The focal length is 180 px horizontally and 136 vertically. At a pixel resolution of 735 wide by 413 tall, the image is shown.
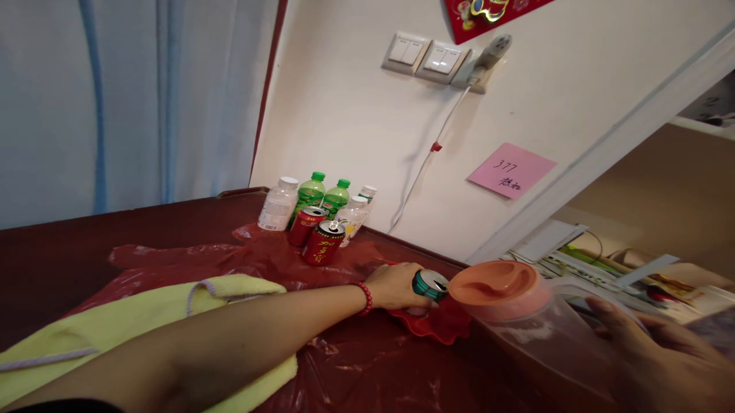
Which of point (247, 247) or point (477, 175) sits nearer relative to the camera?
point (247, 247)

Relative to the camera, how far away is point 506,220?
20.39 inches

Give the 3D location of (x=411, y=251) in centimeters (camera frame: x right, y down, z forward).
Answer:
(15.5, 18.6, 56.0)

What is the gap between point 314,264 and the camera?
0.372 m

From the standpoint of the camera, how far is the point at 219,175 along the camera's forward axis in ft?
1.651

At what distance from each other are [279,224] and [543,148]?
2.218 feet

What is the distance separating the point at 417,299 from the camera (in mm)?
282

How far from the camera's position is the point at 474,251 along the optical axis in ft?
1.882

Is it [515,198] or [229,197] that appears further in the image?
[229,197]

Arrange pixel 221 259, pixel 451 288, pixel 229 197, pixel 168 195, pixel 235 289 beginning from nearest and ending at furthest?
pixel 235 289 < pixel 451 288 < pixel 221 259 < pixel 168 195 < pixel 229 197

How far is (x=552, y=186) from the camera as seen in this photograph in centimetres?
46.3

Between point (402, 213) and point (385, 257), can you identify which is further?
point (402, 213)

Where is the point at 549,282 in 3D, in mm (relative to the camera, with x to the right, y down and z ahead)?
(232, 124, 224)

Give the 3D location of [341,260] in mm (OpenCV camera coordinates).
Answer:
(-47, 167, 420)

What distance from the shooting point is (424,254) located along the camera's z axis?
22.24 inches

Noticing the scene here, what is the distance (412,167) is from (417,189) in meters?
0.087

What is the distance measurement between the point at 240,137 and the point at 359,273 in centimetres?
54.9

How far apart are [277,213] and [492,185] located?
555 mm

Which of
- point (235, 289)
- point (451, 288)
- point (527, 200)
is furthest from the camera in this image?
point (527, 200)

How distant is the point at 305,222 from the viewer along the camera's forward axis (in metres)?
0.384

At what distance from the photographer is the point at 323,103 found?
503 mm

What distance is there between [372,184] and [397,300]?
0.392 m

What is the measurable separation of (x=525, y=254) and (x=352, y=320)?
0.614 metres
